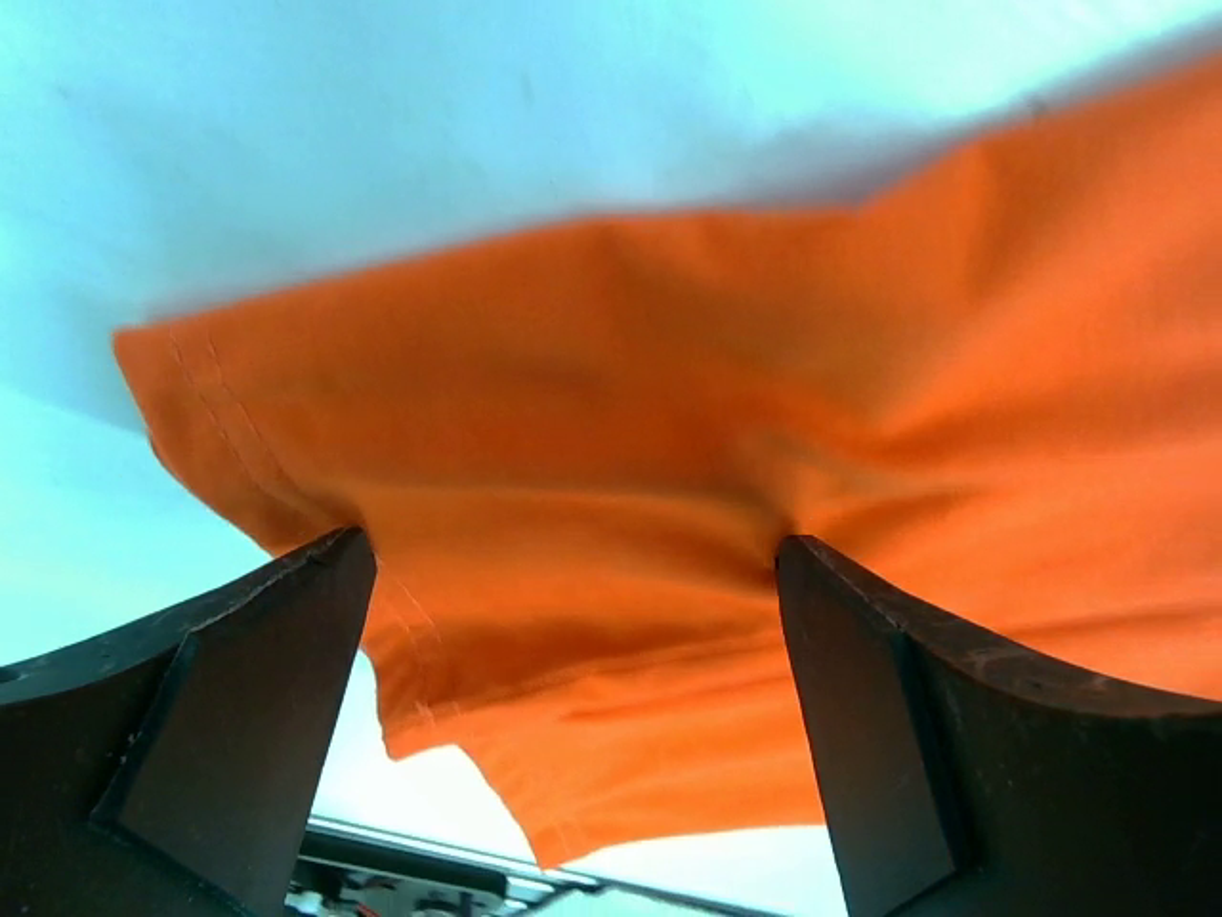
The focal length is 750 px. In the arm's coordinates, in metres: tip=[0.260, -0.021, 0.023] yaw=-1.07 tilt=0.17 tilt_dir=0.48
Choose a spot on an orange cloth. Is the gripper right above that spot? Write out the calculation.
Orange cloth: pixel (575, 425)
Going straight down, the gripper lands at: (569, 550)
Error right in the image ≈ 0.002 m
Error up in the image ≈ 0.032 m
Image right, in the arm's axes = (cos(yaw), sin(yaw)) = (cos(-1.07), sin(-1.07)) = (0.480, -0.877)
Image up, in the arm's axes = (-sin(yaw), cos(yaw)) = (0.877, 0.480)
Move = error right × image right + error up × image up = 0.002 × (0.480, -0.877) + 0.032 × (0.877, 0.480) = (0.029, 0.014) m
Target = tip + move = (0.260, -0.021) + (0.029, 0.014) = (0.289, -0.007) m
Length of the move = √(0.029² + 0.014²) = 0.032 m
Lined up (within 0.02 m)? 0.032 ≥ 0.02, so no
